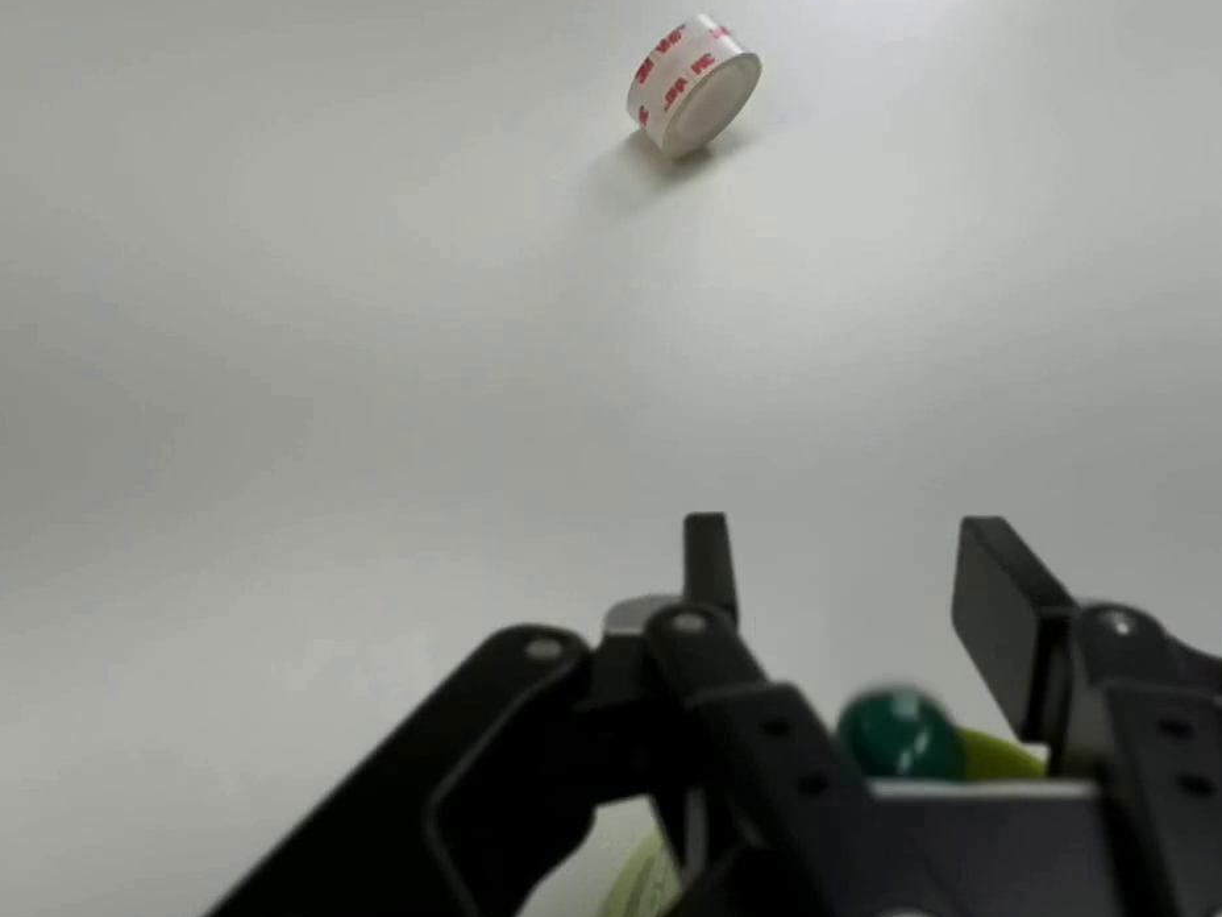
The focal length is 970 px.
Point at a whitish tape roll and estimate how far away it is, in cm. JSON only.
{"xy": [698, 74], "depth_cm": 29.5}
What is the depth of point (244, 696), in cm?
23.2
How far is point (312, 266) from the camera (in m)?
0.283
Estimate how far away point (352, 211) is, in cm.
29.4
